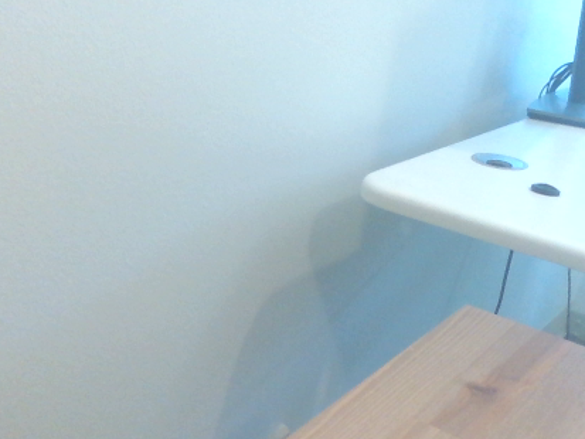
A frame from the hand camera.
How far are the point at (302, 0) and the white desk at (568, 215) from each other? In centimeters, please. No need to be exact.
38cm
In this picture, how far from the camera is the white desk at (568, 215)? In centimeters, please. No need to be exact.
96cm
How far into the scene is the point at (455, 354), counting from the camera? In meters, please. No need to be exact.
0.62m
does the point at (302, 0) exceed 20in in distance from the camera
Yes
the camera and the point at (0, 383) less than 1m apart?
Yes
